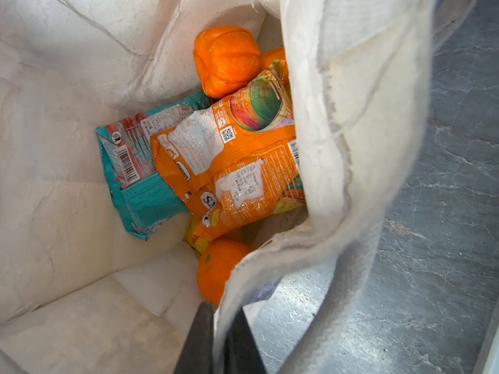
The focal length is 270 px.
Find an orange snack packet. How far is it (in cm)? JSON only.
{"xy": [226, 159], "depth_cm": 24.6}
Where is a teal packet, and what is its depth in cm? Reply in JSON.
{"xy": [147, 203], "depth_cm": 27.4}
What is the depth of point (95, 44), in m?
0.22
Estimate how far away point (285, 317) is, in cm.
33.4
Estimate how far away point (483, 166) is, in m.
0.25
